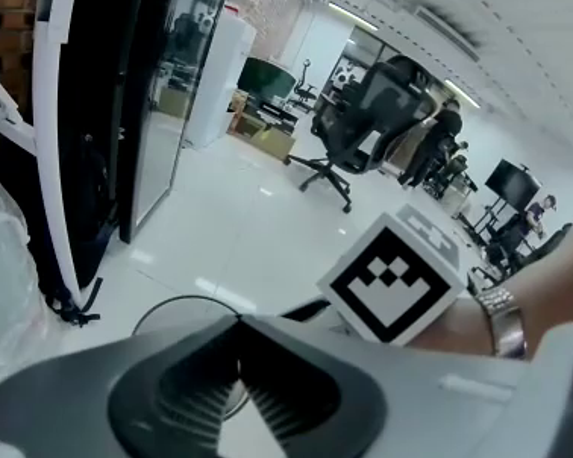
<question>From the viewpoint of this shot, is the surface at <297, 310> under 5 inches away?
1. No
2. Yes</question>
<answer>1</answer>
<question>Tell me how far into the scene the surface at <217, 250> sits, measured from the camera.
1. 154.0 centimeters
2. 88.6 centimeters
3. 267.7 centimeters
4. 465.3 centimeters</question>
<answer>2</answer>
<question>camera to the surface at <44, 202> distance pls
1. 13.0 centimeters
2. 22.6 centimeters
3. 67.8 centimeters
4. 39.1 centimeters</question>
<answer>2</answer>
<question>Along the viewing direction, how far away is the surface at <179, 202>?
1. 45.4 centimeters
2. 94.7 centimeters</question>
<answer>2</answer>
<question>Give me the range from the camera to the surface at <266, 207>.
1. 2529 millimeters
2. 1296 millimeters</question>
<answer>2</answer>
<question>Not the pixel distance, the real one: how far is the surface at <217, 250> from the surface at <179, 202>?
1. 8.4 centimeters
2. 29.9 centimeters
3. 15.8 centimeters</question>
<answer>2</answer>
